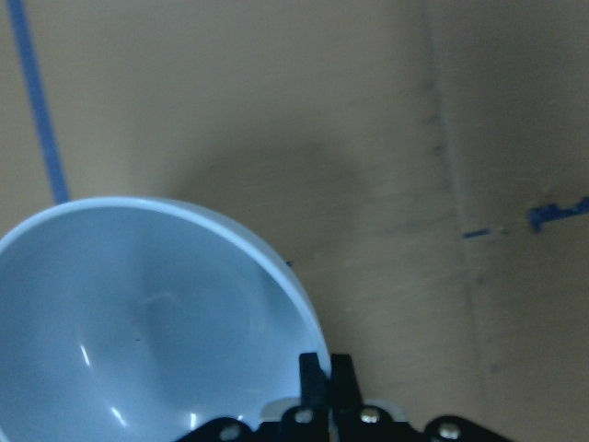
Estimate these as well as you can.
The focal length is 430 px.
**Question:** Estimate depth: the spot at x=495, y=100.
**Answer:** Depth: 26 centimeters.

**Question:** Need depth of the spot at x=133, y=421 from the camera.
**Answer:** It's 18 centimeters away.

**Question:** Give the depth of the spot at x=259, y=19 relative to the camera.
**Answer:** About 25 centimeters from the camera.

